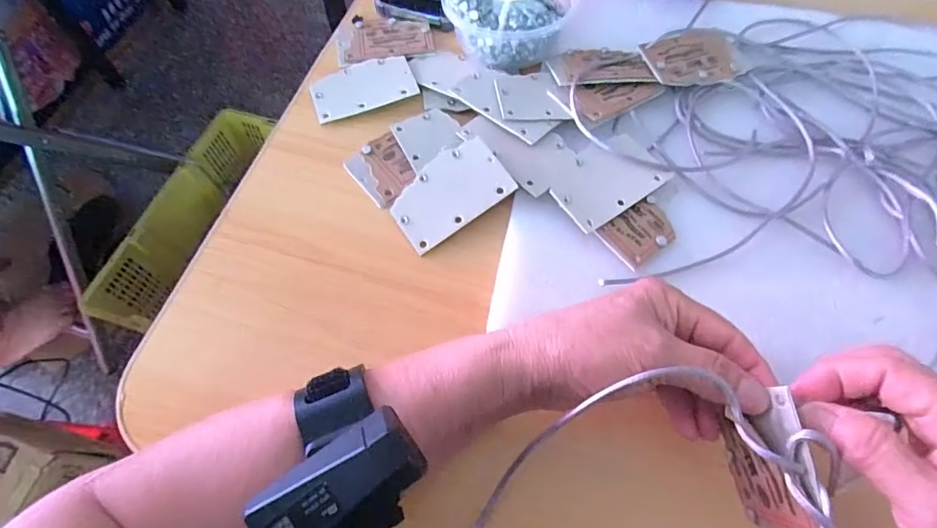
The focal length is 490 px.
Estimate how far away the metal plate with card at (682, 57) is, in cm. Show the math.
Edge pixels: (647, 65), (734, 51)
Actual size ≈ 7.2 cm
Size in pixels = √((734 - 647)² + (65 - 51)²) = 88 px
Distance from the camera = focal length · actual size / size in pixels = 490 · 7.2 / 88 = 40.1 cm
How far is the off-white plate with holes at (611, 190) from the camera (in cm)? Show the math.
Edge pixels: (562, 209), (647, 151)
Actual size ≈ 7.4 cm
Size in pixels = √((647 - 562)² + (209 - 151)²) = 103 px
Distance from the camera = focal length · actual size / size in pixels = 490 · 7.4 / 103 = 35.2 cm
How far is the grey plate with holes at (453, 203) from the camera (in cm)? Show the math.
Edge pixels: (399, 227), (497, 158)
Actual size ≈ 8.6 cm
Size in pixels = √((497 - 399)² + (227 - 158)²) = 120 px
Distance from the camera = focal length · actual size / size in pixels = 490 · 8.6 / 120 = 35.1 cm
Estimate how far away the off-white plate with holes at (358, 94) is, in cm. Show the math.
Edge pixels: (313, 105), (412, 72)
Actual size ≈ 8.7 cm
Size in pixels = √((412 - 313)² + (105 - 72)²) = 104 px
Distance from the camera = focal length · actual size / size in pixels = 490 · 8.7 / 104 = 41.0 cm
